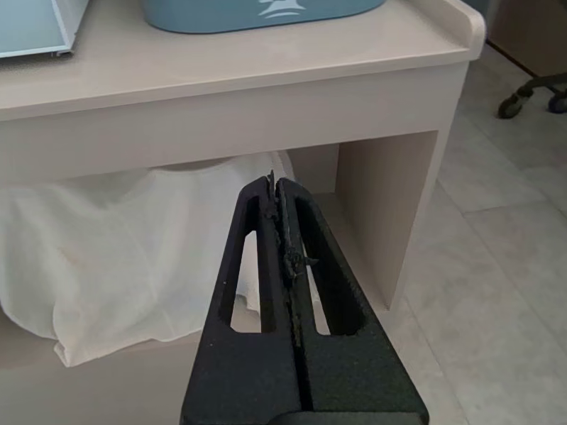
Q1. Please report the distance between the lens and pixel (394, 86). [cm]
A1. 53.4

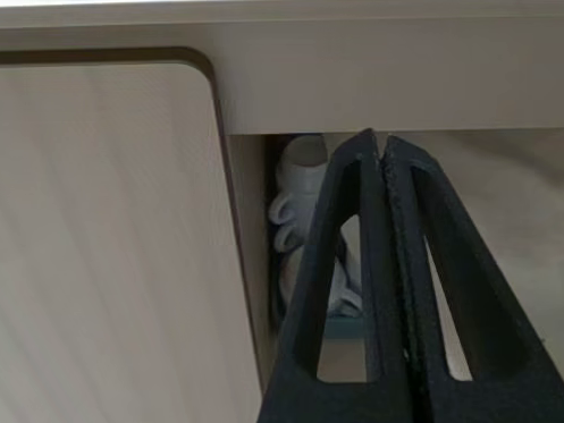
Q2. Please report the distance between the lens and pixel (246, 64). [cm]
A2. 43.4

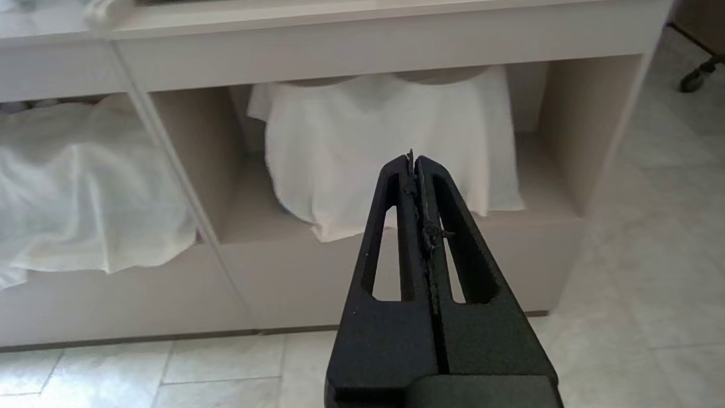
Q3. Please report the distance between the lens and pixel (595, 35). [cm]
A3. 64.3

